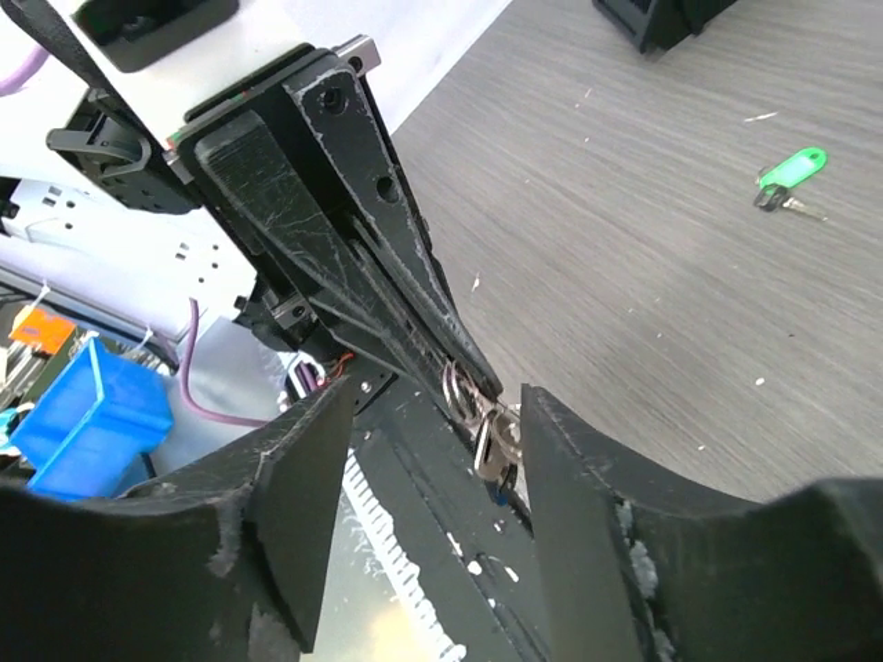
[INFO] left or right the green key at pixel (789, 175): right
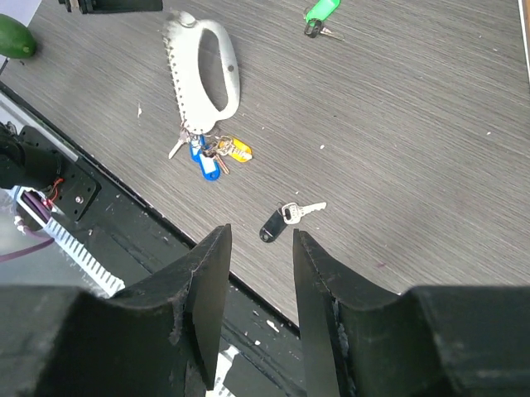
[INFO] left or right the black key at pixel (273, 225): right
